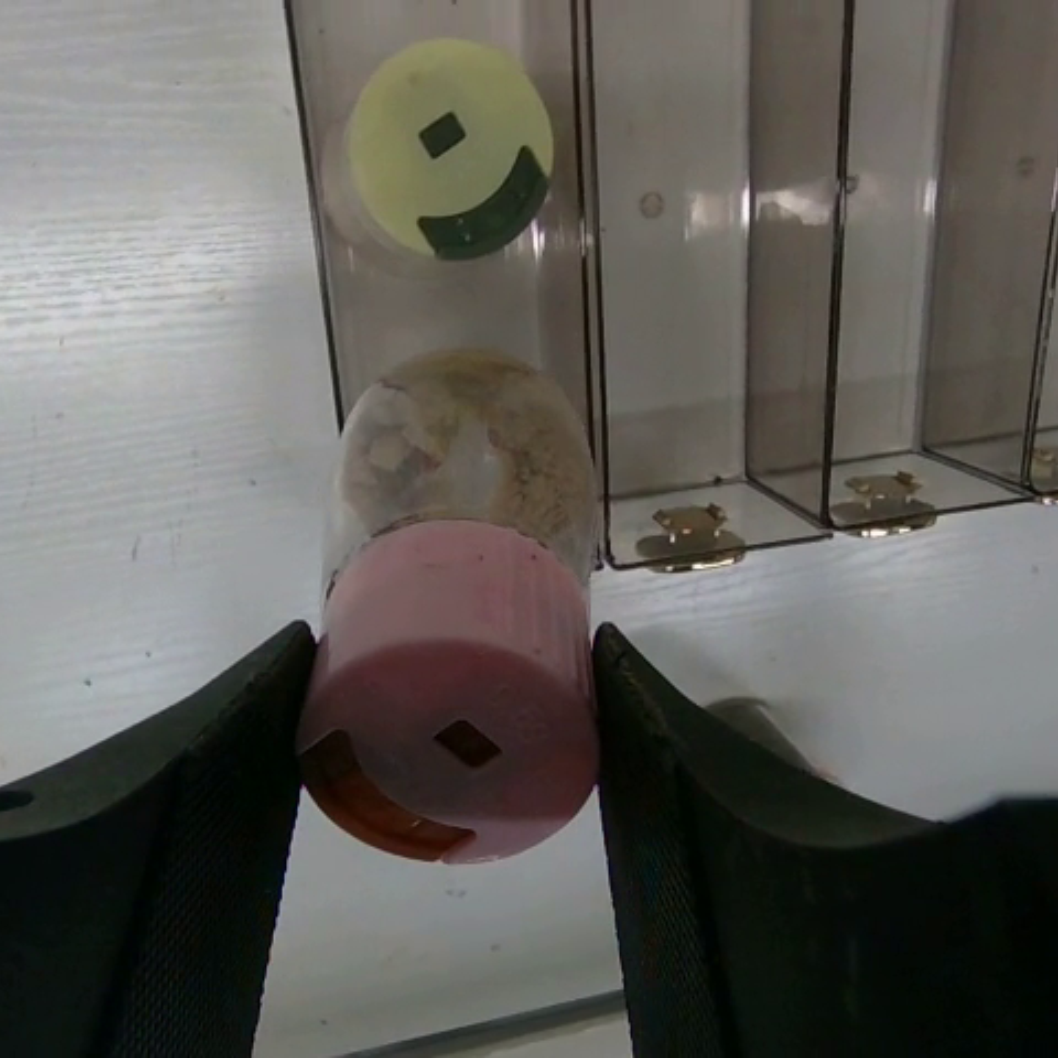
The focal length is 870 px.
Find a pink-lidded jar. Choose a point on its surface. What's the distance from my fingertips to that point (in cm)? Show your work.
Where the fingertips would meet: pixel (449, 634), depth ≈ 14.9 cm
Pink-lidded jar: pixel (448, 732), depth ≈ 12.1 cm
Forward = object depth - fingertip depth = 12.1 - 14.9 = -2.8 cm
Right of the fingertips ≈ 0.1 cm
Down from the fingertips ≈ 1.1 cm
Straight-line distance = √(forward² + right² + down²) = √((-2.8)² + 0.1² + 1.1²) = 3.0 cm
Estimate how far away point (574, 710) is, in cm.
12.1
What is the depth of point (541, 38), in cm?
28.8
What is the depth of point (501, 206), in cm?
19.9
